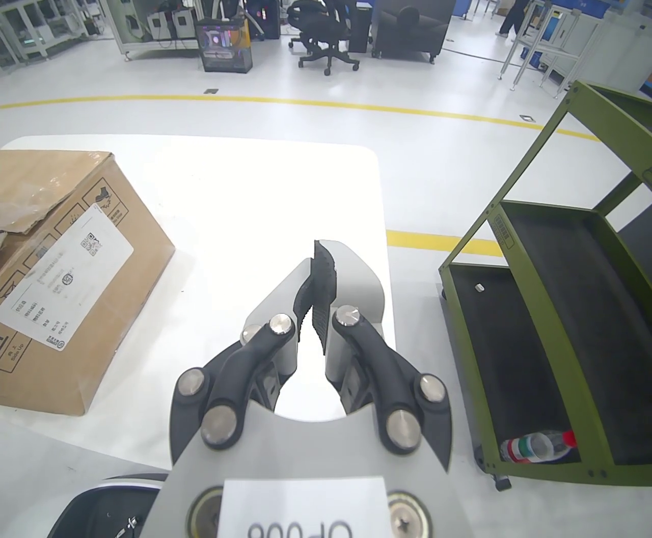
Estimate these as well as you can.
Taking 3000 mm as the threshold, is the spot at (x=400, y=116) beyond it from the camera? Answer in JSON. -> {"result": false}
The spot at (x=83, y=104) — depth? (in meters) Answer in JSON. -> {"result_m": 1.992}
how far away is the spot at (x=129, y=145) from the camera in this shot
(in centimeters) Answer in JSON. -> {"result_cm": 54.4}
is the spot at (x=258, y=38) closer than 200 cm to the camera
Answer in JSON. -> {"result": false}
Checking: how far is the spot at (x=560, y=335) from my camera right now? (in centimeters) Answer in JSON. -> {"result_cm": 46.2}
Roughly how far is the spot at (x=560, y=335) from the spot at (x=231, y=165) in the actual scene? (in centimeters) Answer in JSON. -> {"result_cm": 76.7}
